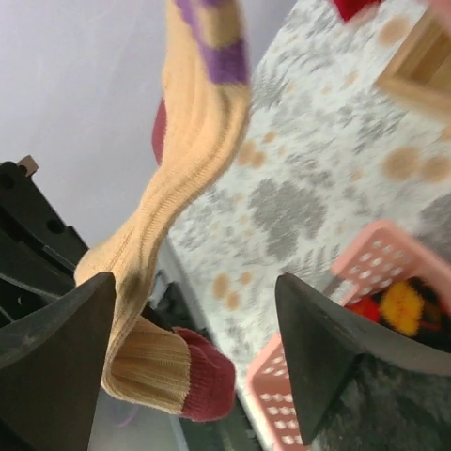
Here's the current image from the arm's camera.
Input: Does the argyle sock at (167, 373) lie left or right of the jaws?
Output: Left, no doubt.
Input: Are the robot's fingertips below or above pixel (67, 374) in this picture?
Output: The robot's fingertips appear above pixel (67, 374) in the picture.
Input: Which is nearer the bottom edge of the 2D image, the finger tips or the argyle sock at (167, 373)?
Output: The argyle sock at (167, 373) is nearer the bottom of the 2D image than the finger tips.
